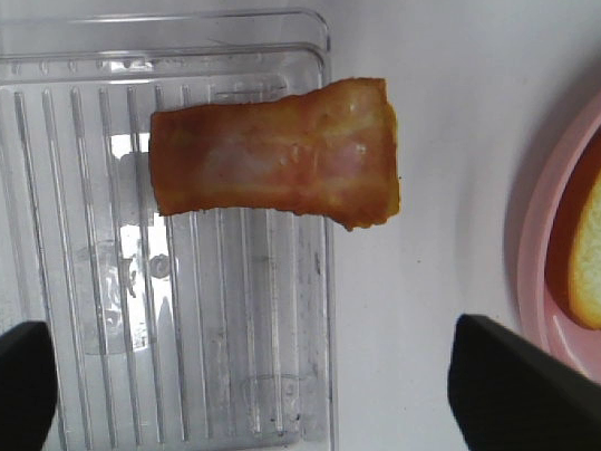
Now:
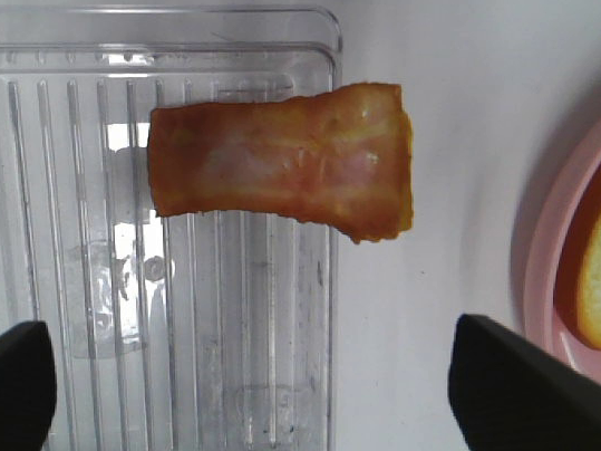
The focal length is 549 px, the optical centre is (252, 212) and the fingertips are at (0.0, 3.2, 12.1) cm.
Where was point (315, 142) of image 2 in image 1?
[308, 137]
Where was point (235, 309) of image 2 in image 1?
[239, 303]
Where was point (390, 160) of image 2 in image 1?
[378, 149]
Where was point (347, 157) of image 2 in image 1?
[338, 150]
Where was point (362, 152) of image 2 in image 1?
[352, 144]
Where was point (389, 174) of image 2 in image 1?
[377, 163]
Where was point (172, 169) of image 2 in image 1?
[173, 169]
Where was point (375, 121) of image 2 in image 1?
[362, 113]
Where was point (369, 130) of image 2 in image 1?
[357, 122]
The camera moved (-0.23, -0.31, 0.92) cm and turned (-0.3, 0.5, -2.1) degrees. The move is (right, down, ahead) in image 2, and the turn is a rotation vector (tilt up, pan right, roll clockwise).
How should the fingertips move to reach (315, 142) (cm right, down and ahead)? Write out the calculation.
In image 1: (308, 137)
Lens distortion: small
Without the rotation = (308, 137) rotated by (0.3, -0.5, 2.1) degrees = (306, 136)
Disparity in x = 306 - 315 = -9 px, too small to triangulate
Depth ≈ 18.3 cm
Right of the camera = (x - centre x) * depth / focal length = (315 - 252) * 18.3 / 549 = 2.1 cm
Down from the camera = (y - centre y) * depth / focal length = (142 - 212) * 18.3 / 549 = -2.3 cm
Offset = (right, down, depth) - fingertips = (2.1, -2.3, 18.3) - (0.0, 3.2, 12.1) = (2.1, -5.5, 6.2) cm
Between the fingers? no
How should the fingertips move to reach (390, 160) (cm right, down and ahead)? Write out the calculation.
In image 1: (378, 149)
Lens distortion: small
Without the rotation = (378, 149) rotated by (0.3, -0.5, 2.1) degrees = (375, 151)
Disparity in x = 375 - 390 = -15 px
Pixels from centre = 375 - 252 = 123 px
Depth = (focal length * move right - pixels from centre * move ahead) / disparity = (549 * (-0.23) - 123 * 0.92) / (-15) = (-126.27 - 113.16) / (-15) = -239.43 / (-15) = 16.0 cm
Right of the camera = (x - centre x) * depth / focal length = (390 - 252) * 16.0 / 549 = 4.0 cm
Down from the camera = (y - centre y) * depth / focal length = (160 - 212) * 16.0 / 549 = -1.5 cm
Offset = (right, down, depth) - fingertips = (4.0, -1.5, 16.0) - (0.0, 3.2, 12.1) = (4.0, -4.7, 3.9) cm
Between the fingers? no
